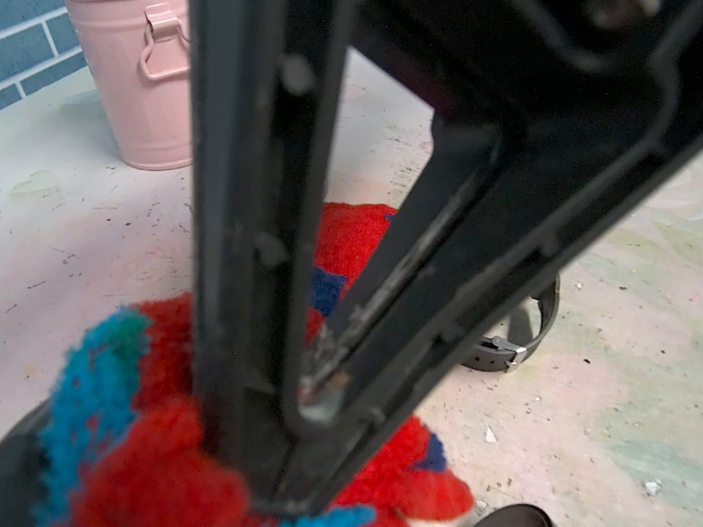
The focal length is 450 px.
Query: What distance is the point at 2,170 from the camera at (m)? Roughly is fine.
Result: I'd say 0.36 metres.
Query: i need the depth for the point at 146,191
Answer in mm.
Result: About 336 millimetres.
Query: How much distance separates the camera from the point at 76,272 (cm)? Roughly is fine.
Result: Maybe 27 centimetres.
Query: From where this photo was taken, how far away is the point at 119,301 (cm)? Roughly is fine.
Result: It's roughly 25 centimetres from the lens.
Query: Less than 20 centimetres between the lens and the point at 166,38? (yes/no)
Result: No
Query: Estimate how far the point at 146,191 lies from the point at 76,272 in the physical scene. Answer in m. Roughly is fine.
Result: Just about 0.09 metres.
